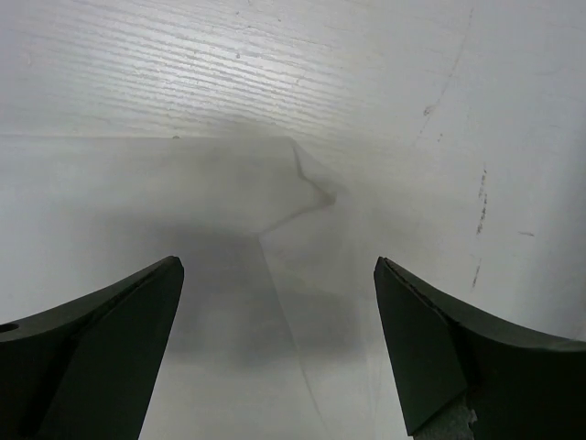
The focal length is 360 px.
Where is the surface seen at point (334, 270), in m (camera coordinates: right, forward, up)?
(0.022, 0.192, -0.024)

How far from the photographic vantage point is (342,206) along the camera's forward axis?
184 millimetres

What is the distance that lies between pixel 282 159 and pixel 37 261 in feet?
0.41

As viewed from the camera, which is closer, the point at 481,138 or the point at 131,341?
the point at 131,341

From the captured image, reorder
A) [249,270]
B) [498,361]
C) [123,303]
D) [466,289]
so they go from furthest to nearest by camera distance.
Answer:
[466,289] → [249,270] → [123,303] → [498,361]

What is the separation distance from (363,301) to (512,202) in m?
0.10

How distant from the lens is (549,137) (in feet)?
0.63

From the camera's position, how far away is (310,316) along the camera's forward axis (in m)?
0.20

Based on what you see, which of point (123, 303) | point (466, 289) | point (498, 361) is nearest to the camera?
point (498, 361)

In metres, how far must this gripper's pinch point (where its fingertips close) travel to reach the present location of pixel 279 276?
0.04

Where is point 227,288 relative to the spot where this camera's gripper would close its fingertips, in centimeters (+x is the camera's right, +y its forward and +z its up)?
(-2.8, 3.6, -1.6)

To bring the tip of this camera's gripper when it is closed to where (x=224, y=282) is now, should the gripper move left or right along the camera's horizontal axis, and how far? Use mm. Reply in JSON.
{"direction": "left", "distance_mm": 29}

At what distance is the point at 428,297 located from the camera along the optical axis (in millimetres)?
98

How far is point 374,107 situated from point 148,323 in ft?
0.45

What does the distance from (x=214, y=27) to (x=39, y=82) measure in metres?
0.08

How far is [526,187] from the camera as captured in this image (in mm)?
198

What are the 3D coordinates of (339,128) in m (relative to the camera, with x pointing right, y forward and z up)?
(0.022, 0.173, 0.047)

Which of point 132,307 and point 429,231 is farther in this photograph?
point 429,231

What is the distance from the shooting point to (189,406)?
7.88 inches

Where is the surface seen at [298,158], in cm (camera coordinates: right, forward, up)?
(0.2, 17.4, 3.3)

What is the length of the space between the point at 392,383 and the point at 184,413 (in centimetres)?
12.4

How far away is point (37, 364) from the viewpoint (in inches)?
2.57

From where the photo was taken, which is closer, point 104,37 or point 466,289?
point 104,37

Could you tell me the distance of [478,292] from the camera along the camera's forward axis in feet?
0.69

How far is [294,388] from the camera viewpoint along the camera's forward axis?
208 millimetres

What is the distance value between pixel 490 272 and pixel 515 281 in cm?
1.9

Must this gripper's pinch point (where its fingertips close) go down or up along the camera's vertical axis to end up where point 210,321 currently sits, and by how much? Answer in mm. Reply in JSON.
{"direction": "down", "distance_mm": 34}
